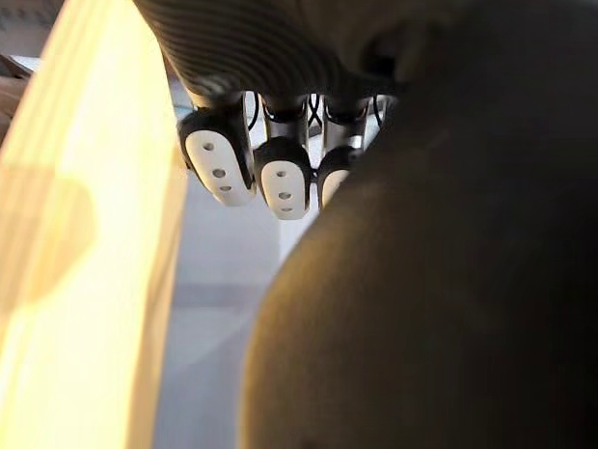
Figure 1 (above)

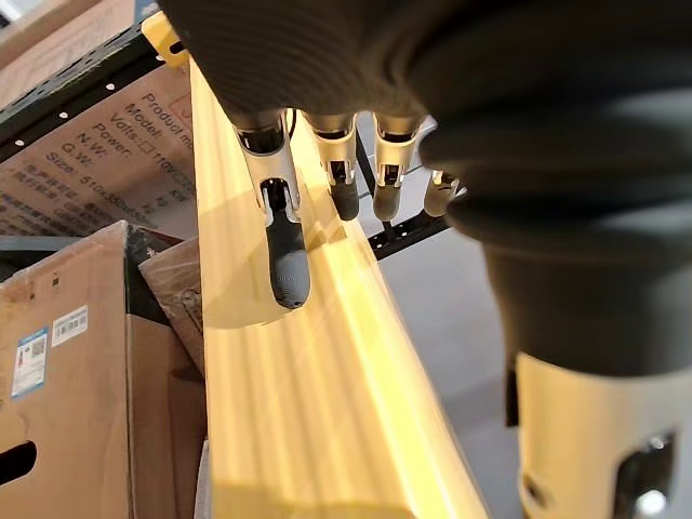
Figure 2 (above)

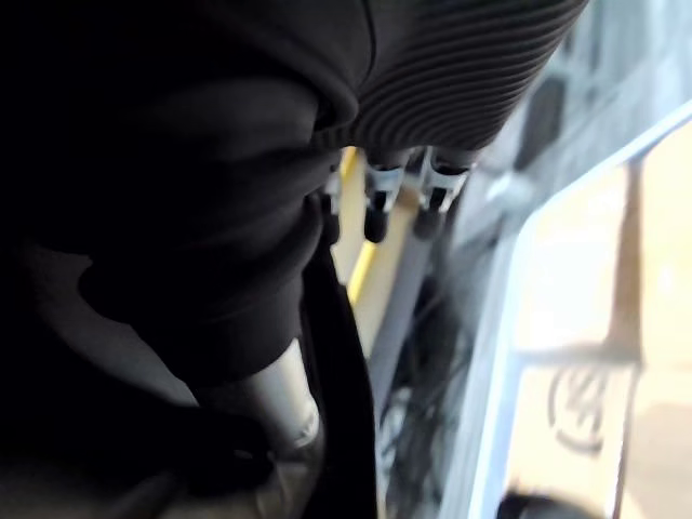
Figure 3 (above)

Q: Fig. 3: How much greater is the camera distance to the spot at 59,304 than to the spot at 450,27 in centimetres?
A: Approx. 6.0 centimeters.
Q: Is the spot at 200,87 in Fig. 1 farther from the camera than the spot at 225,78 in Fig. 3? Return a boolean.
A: True
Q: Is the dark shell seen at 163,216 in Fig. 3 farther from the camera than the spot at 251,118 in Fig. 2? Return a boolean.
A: False
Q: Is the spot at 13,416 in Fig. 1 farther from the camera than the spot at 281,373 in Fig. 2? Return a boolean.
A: True
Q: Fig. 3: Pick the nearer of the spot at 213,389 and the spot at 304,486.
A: The spot at 213,389.
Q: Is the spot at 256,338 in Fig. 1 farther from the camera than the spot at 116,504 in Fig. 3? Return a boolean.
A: False
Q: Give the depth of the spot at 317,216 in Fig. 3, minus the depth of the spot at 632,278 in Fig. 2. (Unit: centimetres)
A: 4.4 centimeters.
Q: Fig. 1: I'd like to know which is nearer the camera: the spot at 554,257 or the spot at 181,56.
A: The spot at 554,257.
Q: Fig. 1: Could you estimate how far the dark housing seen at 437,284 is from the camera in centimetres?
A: Approx. 4.3 centimeters.
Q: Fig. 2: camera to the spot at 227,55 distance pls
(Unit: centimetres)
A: Approx. 6.4 centimeters.
